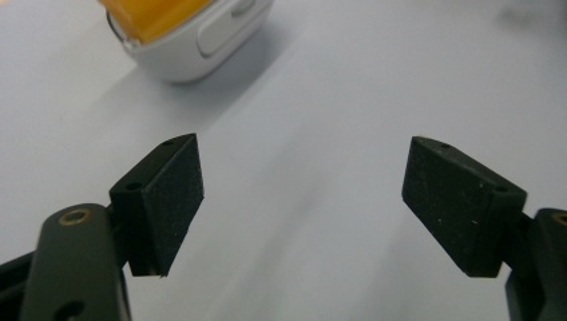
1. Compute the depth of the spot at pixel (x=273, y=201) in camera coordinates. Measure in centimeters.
19.8 centimeters
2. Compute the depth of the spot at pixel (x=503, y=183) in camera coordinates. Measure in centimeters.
7.3 centimeters
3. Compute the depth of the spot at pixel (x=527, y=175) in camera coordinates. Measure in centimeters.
20.6 centimeters
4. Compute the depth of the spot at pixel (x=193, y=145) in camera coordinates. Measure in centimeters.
9.9 centimeters
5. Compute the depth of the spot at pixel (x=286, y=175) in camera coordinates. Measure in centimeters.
20.6 centimeters
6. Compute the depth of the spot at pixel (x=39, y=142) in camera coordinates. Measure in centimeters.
21.6 centimeters
